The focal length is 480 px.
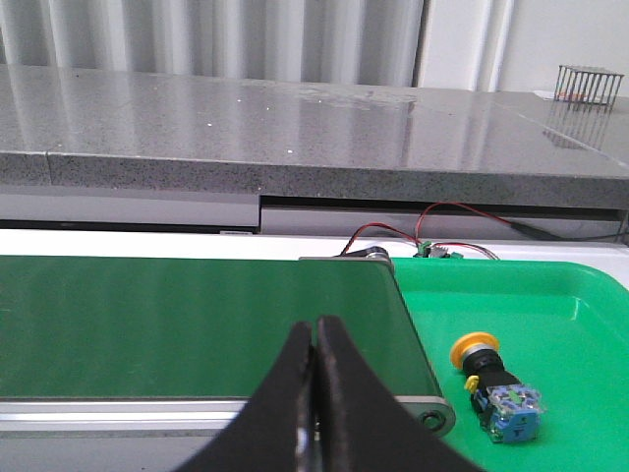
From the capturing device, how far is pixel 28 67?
1.037 meters

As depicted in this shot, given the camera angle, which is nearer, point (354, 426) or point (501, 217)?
point (354, 426)

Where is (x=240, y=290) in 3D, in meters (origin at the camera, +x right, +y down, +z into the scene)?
(-0.051, 0.048, 0.349)

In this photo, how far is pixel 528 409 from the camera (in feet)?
1.023

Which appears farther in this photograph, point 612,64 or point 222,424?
point 612,64

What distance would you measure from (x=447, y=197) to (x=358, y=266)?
0.218 meters

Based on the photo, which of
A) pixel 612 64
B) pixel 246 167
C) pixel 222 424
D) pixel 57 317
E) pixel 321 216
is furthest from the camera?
pixel 612 64

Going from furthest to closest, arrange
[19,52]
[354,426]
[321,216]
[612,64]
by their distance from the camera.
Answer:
[612,64] → [19,52] → [321,216] → [354,426]

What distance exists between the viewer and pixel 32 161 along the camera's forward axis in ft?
1.730

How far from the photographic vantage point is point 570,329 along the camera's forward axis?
0.440 metres

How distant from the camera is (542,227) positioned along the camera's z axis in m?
0.601

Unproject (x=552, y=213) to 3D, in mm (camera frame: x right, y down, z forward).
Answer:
(294, -13, 594)

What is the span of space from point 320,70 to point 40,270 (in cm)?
89.6

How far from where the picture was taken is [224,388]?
0.868ft

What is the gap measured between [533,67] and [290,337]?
4.003 ft

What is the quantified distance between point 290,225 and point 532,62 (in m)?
0.849

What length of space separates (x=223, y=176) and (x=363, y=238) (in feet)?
0.595

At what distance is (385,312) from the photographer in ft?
1.104

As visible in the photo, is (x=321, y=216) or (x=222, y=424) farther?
(x=321, y=216)

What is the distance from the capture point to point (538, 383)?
1.231 feet

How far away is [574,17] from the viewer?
1.090 metres

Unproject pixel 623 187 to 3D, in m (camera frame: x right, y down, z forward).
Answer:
(0.358, -0.043, 0.561)

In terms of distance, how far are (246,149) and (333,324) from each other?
0.494 meters
